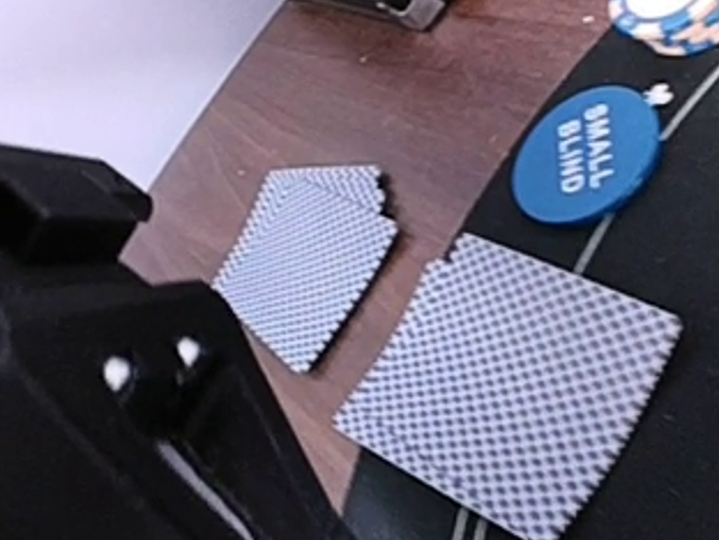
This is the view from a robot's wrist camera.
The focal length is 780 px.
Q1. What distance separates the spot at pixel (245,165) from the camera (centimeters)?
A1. 39.8

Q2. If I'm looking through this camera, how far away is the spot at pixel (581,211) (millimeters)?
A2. 210

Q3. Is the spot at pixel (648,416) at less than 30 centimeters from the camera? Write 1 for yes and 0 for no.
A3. 1

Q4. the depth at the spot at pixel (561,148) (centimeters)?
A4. 22.8

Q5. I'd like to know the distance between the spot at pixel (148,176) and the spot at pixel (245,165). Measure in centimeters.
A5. 16.7

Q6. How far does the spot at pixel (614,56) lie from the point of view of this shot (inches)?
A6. 9.3

